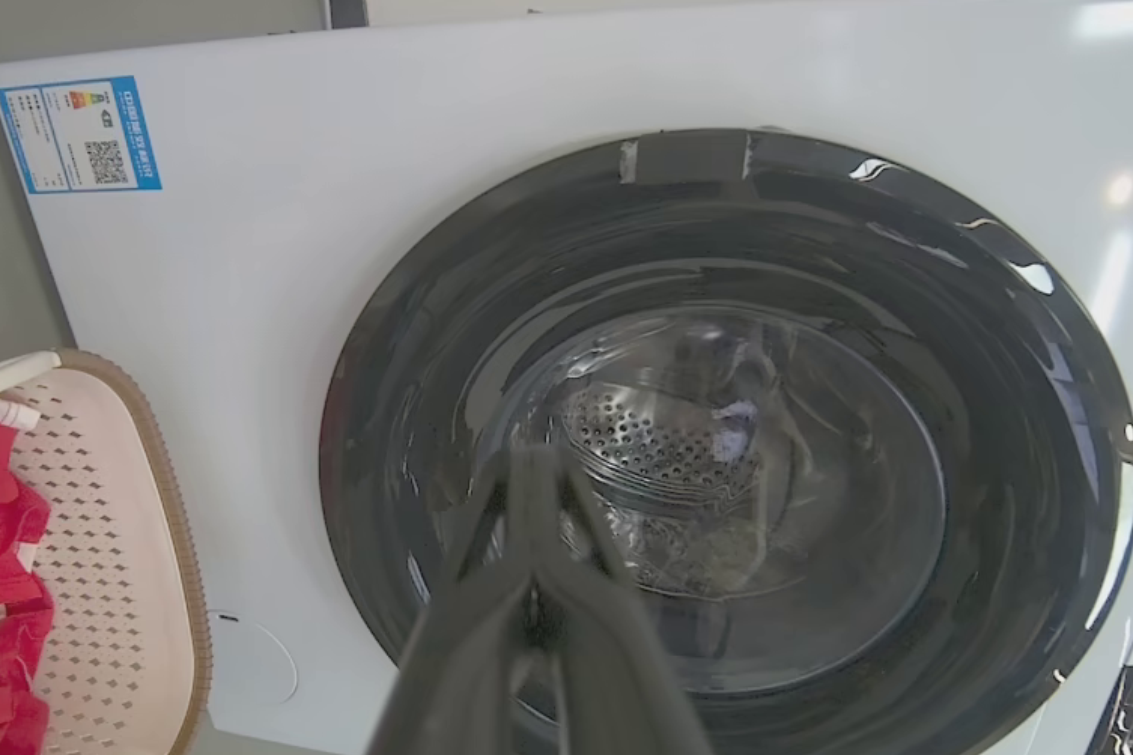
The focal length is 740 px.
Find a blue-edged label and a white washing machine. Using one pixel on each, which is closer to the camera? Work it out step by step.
Blue-edged label: at (78, 125), depth ≈ 43.4 cm
White washing machine: at (935, 271), depth ≈ 38.5 cm
Depths: 38.5 < 43.4
Answer: white washing machine
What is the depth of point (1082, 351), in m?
0.387
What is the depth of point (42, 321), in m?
0.502
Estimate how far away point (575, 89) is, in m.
0.388
